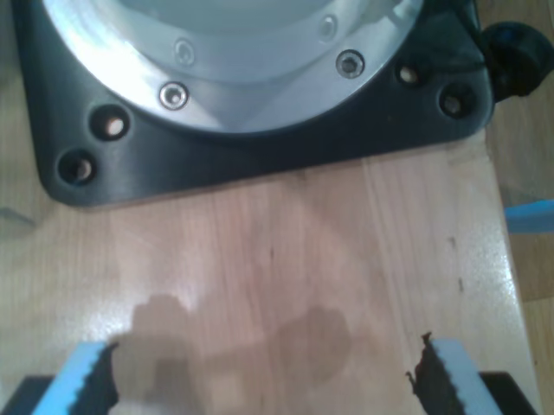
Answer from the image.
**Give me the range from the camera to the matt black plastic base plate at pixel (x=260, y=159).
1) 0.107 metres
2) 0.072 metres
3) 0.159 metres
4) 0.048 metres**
3

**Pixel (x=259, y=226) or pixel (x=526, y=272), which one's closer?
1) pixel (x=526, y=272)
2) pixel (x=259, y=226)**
2

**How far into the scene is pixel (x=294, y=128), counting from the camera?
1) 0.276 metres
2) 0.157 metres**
2

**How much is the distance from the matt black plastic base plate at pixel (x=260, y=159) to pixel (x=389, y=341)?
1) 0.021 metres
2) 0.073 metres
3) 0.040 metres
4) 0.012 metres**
2

